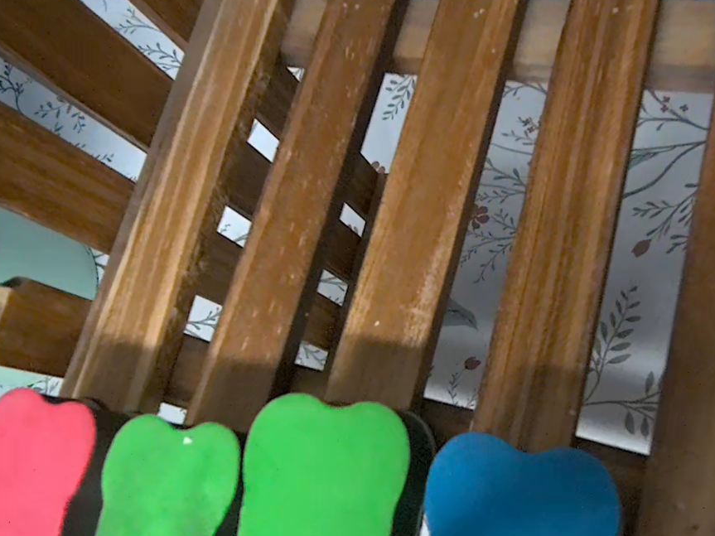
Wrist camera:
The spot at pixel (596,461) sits 10cm from the camera.
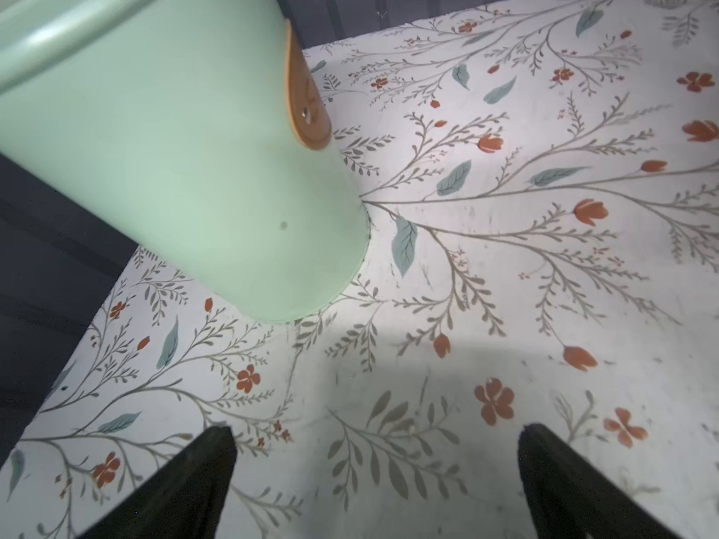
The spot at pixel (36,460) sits 19cm from the camera.
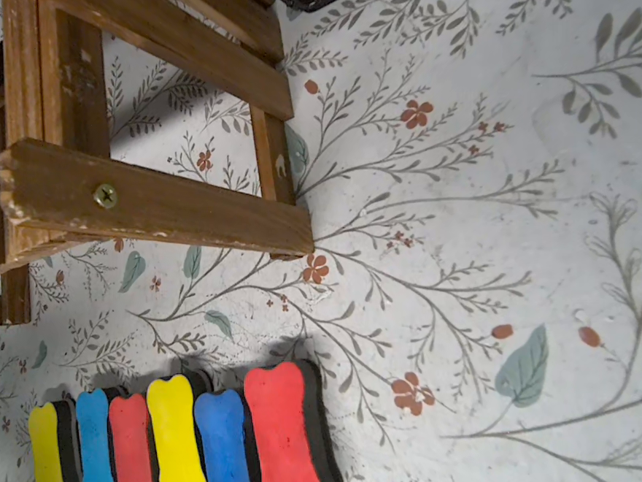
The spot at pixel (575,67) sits 23cm from the camera.
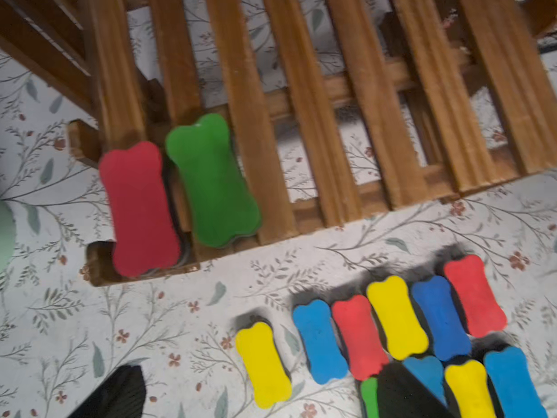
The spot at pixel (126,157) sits 17cm from the camera.
